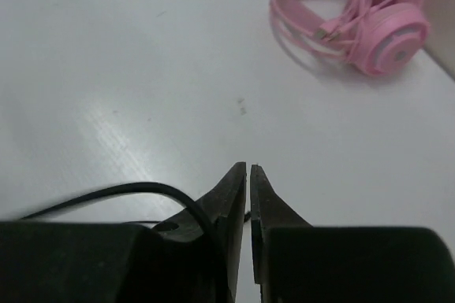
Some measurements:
Suppose a toy car drives from the earcup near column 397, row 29 straight to the photo's left side. Does it have to cross the middle of the photo? yes
Would the headphones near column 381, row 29 survive a crop that discards everything to the left of the gripper? yes
